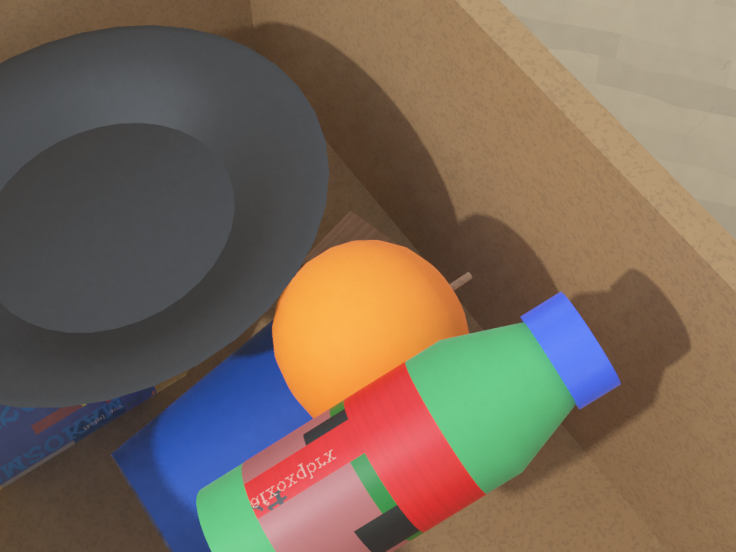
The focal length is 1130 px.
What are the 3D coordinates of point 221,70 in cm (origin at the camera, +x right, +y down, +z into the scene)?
(-5.3, -7.5, 41.1)

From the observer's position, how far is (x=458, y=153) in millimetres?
413

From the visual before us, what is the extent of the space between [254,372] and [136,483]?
0.054 m

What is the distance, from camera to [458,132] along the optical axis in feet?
1.327

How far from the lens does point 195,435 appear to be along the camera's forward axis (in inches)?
15.15

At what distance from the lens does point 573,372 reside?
11.65 inches

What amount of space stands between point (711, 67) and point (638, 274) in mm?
252

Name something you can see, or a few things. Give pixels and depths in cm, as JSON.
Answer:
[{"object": "plate", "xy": [145, 207], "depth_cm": 39.4}]

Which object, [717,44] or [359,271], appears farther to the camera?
[717,44]

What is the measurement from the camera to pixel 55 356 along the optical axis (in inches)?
14.02

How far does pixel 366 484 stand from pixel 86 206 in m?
0.164

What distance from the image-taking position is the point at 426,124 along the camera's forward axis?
1.391 ft

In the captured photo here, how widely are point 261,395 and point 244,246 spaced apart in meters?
0.053

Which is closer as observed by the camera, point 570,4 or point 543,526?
point 543,526

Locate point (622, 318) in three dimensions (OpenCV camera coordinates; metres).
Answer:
(0.084, 0.014, 0.372)

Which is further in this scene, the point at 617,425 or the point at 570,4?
the point at 570,4

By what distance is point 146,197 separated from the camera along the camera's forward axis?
39.7 centimetres

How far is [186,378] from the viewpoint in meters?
0.474
